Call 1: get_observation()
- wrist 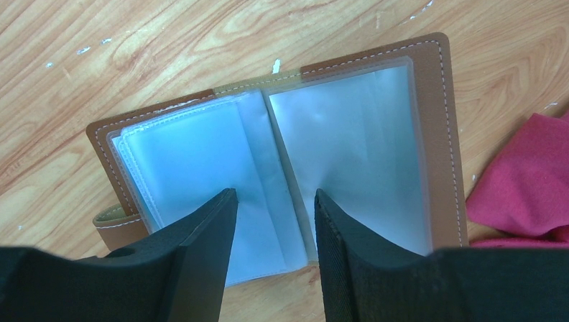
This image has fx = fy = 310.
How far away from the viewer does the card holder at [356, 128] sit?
12.7 cm

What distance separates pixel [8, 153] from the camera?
14.3 cm

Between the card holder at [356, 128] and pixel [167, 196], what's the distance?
8.7 cm

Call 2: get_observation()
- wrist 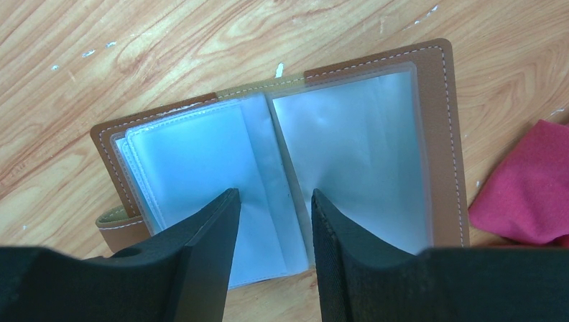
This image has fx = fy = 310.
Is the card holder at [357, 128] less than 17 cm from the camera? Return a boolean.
true

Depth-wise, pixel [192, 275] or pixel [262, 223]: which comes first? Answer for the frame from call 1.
pixel [192, 275]

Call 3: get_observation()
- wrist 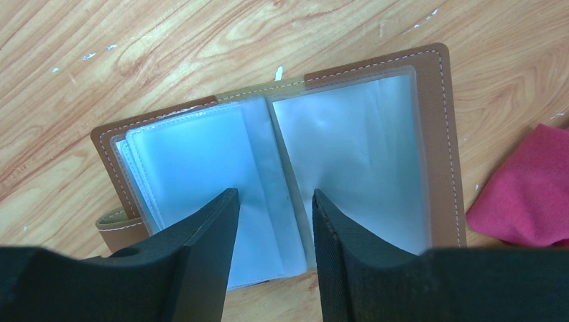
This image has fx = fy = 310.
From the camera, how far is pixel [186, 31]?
13.4 cm

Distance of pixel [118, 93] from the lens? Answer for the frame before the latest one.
14.0 cm

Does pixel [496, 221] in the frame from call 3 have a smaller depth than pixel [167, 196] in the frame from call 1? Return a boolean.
false

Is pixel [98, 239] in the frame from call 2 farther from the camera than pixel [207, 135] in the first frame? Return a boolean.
true

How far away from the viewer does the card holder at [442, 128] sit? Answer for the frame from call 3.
12.9 cm

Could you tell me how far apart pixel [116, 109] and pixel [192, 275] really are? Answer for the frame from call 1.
9.7 cm

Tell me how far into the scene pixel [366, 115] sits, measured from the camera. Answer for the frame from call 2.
12.8 cm

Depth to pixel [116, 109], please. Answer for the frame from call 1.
14.1 cm

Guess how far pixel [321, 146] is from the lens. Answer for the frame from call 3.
13.5 cm

